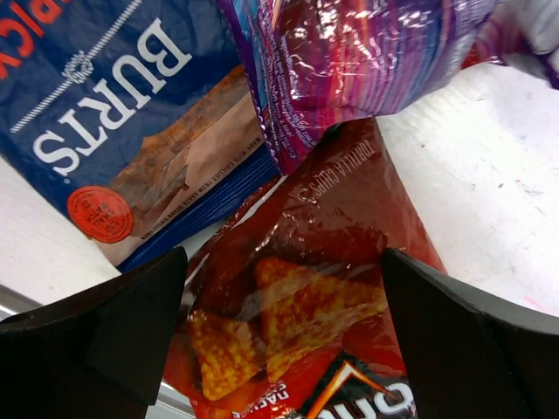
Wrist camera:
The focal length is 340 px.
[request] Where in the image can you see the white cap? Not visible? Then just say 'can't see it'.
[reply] can't see it
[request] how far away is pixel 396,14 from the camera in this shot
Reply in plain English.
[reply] I'd say 92 mm.
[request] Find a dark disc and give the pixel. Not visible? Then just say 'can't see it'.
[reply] can't see it
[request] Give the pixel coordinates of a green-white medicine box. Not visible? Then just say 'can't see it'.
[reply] can't see it
